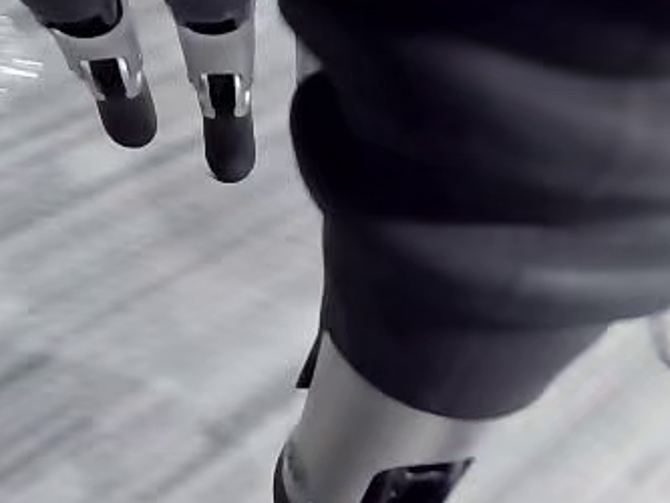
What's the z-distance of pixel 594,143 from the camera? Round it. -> around 6 cm
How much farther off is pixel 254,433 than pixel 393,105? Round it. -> around 55 cm
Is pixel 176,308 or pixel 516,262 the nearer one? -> pixel 516,262
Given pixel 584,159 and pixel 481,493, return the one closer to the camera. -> pixel 584,159
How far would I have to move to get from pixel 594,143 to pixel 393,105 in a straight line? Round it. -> around 2 cm
